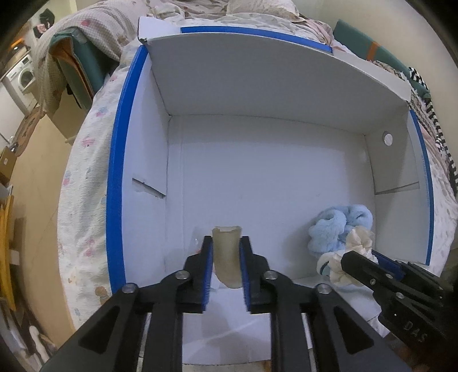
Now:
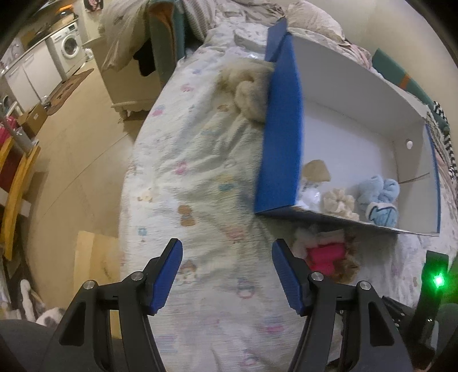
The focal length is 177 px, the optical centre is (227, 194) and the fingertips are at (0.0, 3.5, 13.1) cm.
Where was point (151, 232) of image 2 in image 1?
[82, 314]
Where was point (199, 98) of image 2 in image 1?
[96, 155]
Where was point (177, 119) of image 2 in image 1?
[79, 189]
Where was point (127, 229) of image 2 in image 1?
[69, 309]
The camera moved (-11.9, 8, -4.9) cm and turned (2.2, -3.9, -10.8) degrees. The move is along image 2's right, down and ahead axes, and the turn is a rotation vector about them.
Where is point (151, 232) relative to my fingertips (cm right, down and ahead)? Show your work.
Same point in image 1: (82, 314)
Lens distortion: too large to triangulate
Estimated depth ≈ 18.9 cm
Right of the camera ≈ -8.8 cm
Down from the camera ≈ 4.4 cm
From the fingertips = (right, down, depth) - fingertips = (-8.8, 4.4, 18.9) - (0.0, 3.5, 13.1) = (-8.8, 0.9, 5.8) cm
Would closing now pinch that exact spot? no
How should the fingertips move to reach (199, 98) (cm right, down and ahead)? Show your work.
Same point in image 1: (96, 155)
Lens distortion: too large to triangulate
Estimated depth ≈ 27.1 cm
Right of the camera ≈ -4.7 cm
Down from the camera ≈ -16.6 cm
From the fingertips = (right, down, depth) - fingertips = (-4.7, -16.6, 27.1) - (0.0, 3.5, 13.1) = (-4.7, -20.1, 14.0) cm
Would closing now pinch that exact spot? no
